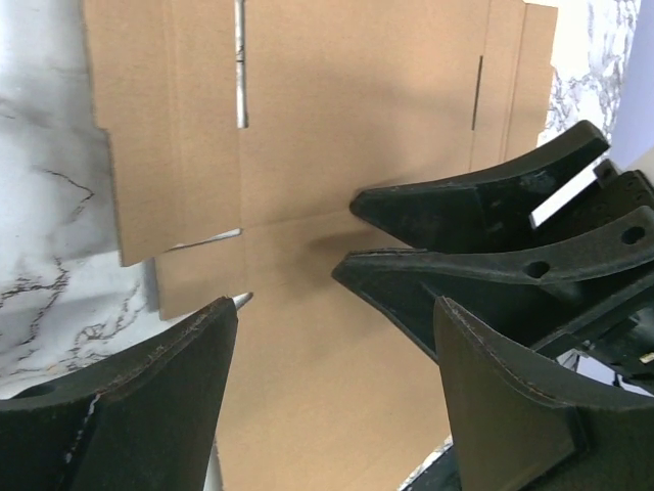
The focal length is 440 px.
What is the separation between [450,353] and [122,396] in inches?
3.16

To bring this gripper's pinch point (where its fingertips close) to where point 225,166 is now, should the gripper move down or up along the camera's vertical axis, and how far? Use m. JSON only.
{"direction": "up", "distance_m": 0.052}

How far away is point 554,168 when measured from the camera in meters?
0.201

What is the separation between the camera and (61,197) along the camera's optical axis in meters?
0.139

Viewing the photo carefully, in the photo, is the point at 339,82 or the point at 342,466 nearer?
the point at 339,82

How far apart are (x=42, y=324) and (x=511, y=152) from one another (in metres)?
0.347

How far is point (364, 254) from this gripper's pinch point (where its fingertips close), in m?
0.043

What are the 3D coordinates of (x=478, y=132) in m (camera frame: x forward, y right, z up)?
(0.318, 0.111, 0.083)

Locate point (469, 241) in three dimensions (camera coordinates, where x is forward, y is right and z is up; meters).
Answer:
(0.232, 0.076, 0.002)

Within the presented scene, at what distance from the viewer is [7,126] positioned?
126mm

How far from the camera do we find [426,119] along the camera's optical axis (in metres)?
0.268

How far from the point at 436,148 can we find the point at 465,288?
134 mm

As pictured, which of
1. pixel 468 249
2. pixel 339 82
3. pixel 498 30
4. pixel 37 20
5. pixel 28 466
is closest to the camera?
pixel 28 466

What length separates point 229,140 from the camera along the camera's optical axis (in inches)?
6.90

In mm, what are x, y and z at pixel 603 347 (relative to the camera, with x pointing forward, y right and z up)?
(187, 123, -45)

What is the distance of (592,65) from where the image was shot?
19.15 inches

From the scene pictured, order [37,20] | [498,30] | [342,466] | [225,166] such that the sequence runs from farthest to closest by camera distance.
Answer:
[498,30], [342,466], [225,166], [37,20]

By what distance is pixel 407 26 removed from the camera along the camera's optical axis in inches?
9.33

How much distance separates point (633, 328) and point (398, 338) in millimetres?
147

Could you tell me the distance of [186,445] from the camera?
0.103 metres

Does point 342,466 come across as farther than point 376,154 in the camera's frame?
Yes

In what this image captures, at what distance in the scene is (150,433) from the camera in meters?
0.086

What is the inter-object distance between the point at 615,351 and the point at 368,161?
5.89 inches

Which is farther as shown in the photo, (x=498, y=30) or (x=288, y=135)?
(x=498, y=30)

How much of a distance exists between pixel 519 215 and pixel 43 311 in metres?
0.204

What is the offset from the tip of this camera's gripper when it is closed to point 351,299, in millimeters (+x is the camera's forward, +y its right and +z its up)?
(102, 12, -10)

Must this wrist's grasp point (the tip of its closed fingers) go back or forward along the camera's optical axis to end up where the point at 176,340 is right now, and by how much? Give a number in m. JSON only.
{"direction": "back", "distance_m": 0.044}
